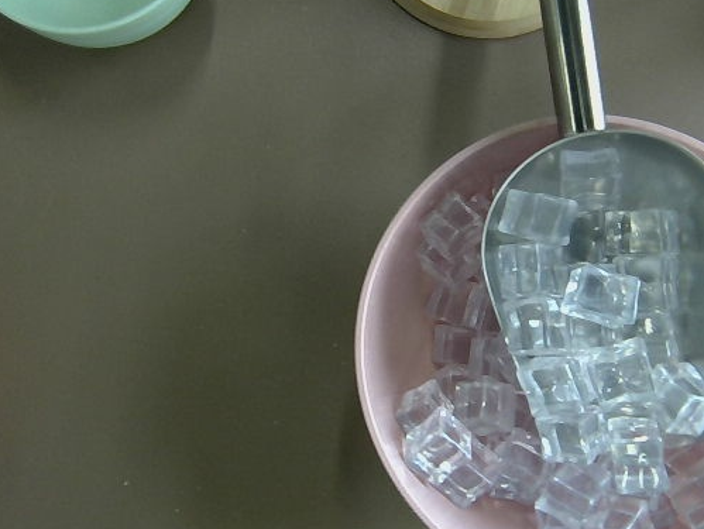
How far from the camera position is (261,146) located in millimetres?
382

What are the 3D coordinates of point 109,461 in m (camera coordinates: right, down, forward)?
(-0.134, 0.109, 0.359)

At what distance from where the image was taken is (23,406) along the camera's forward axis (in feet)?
1.20

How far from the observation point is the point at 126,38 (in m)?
0.36

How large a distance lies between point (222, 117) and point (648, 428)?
0.909 feet

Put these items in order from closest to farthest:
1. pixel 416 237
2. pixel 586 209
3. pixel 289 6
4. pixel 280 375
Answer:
pixel 586 209, pixel 416 237, pixel 280 375, pixel 289 6

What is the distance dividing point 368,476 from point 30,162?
0.27 m

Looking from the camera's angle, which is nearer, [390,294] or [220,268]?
[390,294]

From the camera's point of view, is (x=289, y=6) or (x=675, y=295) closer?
(x=675, y=295)

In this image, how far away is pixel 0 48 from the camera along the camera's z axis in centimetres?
39.3

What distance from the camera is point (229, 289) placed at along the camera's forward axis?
1.217 feet

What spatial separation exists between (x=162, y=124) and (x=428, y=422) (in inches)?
9.07

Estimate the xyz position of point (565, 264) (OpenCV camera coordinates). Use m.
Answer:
(0.091, 0.000, 0.280)

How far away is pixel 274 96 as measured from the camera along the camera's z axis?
1.267ft

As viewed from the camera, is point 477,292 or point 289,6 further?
point 289,6

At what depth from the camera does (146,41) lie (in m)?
0.39

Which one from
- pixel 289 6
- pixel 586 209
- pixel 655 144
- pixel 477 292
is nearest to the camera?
pixel 655 144

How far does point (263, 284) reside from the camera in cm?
37.1

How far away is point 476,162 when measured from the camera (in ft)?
0.94

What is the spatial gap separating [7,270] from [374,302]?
0.23m

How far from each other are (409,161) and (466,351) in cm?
11.7

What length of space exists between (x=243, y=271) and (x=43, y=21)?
0.18 metres

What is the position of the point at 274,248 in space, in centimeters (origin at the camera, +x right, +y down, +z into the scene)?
(-4.4, -0.9, 37.4)
